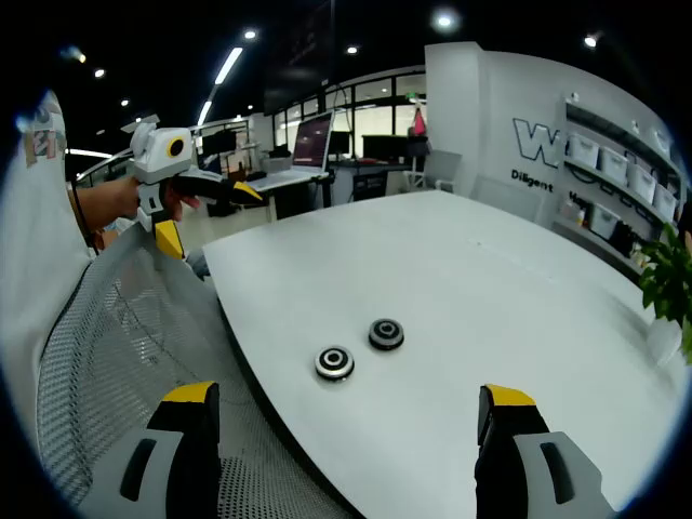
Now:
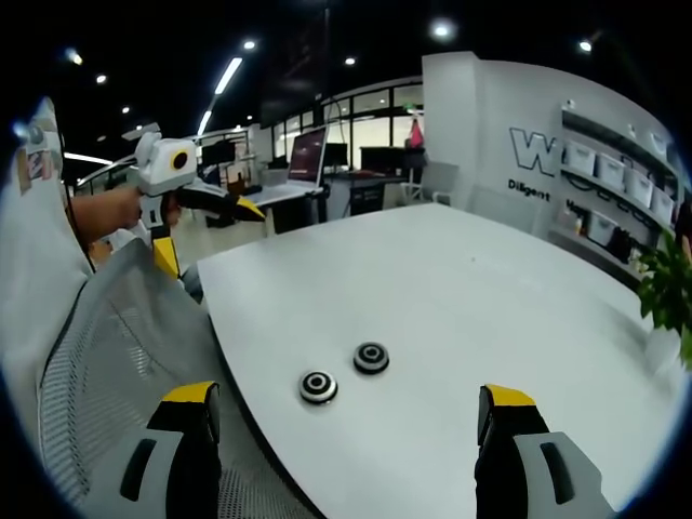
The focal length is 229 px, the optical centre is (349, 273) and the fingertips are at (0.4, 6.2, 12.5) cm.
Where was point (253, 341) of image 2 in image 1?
[264, 320]
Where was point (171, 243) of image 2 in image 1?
[174, 226]
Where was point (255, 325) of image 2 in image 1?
[265, 306]
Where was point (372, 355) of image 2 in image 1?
[387, 331]
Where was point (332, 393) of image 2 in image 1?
[348, 369]
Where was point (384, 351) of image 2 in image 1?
[399, 328]
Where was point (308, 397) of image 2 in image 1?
[325, 373]
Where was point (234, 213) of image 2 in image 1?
[231, 197]
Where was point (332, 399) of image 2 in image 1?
[348, 376]
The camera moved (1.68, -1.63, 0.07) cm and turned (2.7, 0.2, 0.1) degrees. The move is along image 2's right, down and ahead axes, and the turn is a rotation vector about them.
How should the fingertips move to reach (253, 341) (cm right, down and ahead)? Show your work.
Same point in image 1: (264, 320)
Lens distortion: small
Without the rotation = (264, 320) rotated by (-2.7, -0.2, -0.1) degrees = (262, 332)
Disparity in x = 262 - 253 = 9 px, too small to triangulate
Depth ≈ 30.0 cm
Right of the camera ≈ -13.8 cm
Down from the camera ≈ 9.8 cm
From the fingertips = (right, down, depth) - fingertips = (-13.8, 9.8, 30.0) - (0.4, 6.2, 12.5) = (-14.2, 3.6, 17.5) cm
Would closing now pinch that exact spot? no
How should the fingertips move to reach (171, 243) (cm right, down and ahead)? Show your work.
Same point in image 1: (174, 226)
Lens distortion: too large to triangulate
Depth ≈ 18.8 cm
Right of the camera ≈ -18.9 cm
Down from the camera ≈ -3.1 cm
From the fingertips = (right, down, depth) - fingertips = (-18.9, -3.1, 18.8) - (0.4, 6.2, 12.5) = (-19.3, -9.3, 6.3) cm
Would closing now pinch that exact spot? no
